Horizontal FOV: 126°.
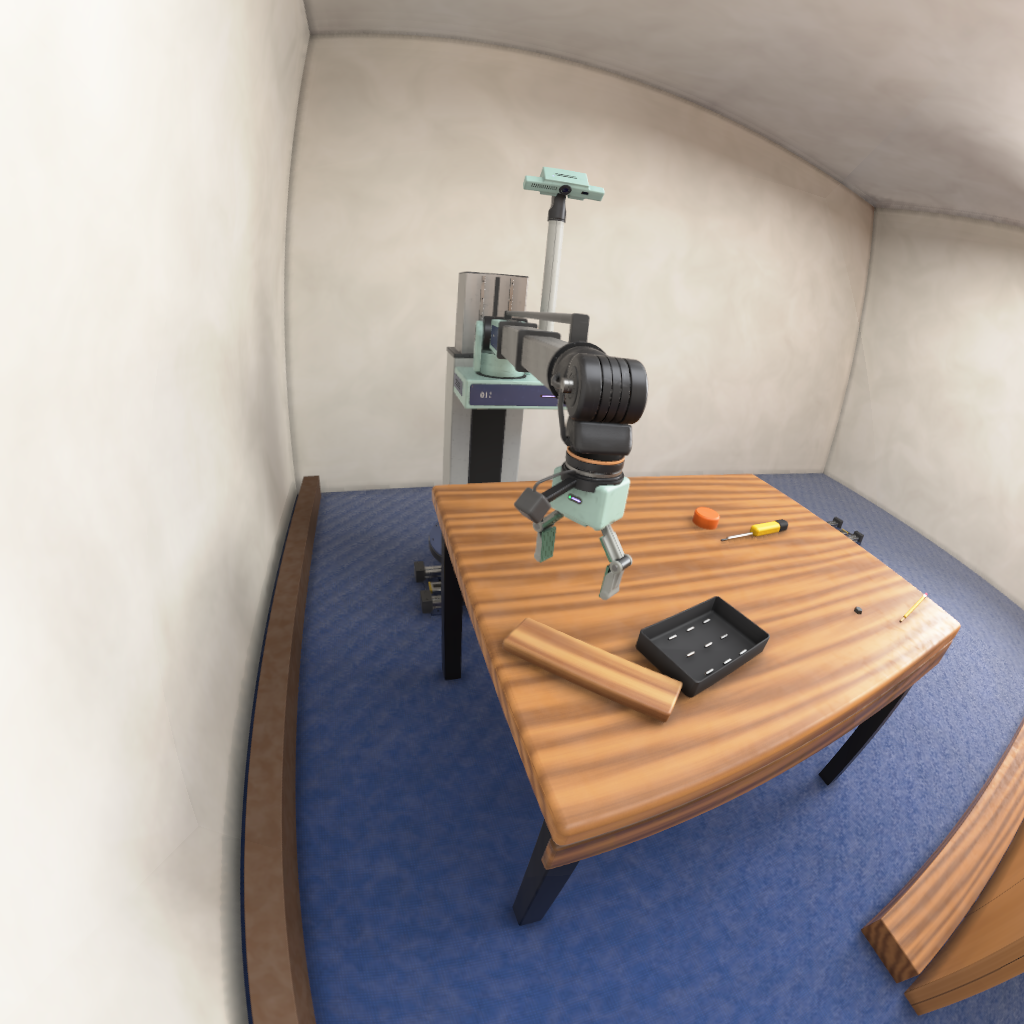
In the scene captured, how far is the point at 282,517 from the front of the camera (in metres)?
2.02

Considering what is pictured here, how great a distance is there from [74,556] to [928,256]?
4.80 metres

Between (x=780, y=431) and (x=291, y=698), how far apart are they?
375.8 centimetres

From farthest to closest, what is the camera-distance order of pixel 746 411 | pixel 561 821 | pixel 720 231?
pixel 746 411, pixel 720 231, pixel 561 821

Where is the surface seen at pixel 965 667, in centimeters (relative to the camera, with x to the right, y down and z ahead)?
(222.5, 76.3, 140.6)

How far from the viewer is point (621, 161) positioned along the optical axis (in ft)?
6.77

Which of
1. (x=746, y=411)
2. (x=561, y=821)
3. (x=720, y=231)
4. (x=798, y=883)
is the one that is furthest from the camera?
(x=746, y=411)

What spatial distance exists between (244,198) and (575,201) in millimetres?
1734

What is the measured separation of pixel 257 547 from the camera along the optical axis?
4.971 ft

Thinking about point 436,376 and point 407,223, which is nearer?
point 407,223

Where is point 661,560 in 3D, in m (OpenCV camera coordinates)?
(0.309, 0.100, 0.924)

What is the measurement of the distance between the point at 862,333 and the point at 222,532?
15.297 feet

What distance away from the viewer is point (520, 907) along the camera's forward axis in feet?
2.30

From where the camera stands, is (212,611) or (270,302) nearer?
(212,611)

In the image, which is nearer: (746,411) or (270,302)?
(270,302)

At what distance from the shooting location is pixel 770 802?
100.4cm

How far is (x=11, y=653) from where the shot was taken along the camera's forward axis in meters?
0.28

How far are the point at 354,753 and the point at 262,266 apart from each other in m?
1.76

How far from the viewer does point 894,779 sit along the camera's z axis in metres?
0.99

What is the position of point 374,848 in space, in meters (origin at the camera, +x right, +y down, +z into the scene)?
(-0.328, 0.802, 0.871)

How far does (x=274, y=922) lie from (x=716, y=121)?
157.99 inches

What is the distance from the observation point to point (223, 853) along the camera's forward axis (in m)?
0.68

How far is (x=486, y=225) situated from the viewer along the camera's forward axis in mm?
2084
